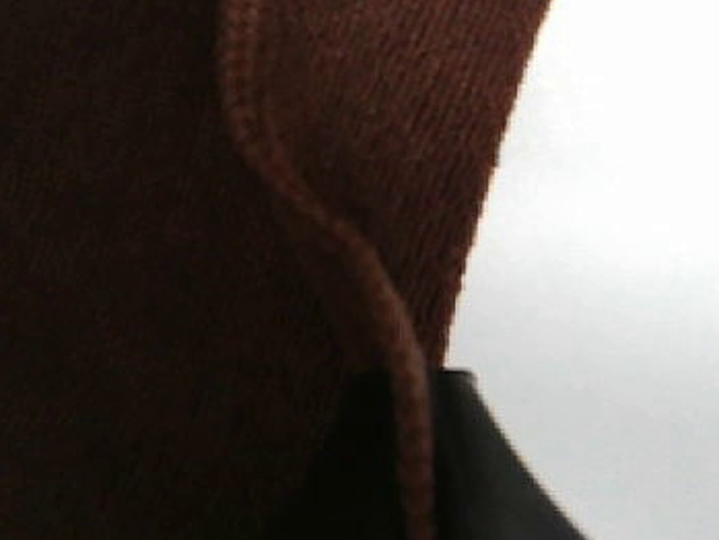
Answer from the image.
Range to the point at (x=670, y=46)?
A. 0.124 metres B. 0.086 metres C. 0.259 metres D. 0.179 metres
D. 0.179 metres

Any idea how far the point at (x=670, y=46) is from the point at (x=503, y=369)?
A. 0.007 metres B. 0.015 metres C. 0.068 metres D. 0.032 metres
C. 0.068 metres

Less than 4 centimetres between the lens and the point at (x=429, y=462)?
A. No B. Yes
A. No

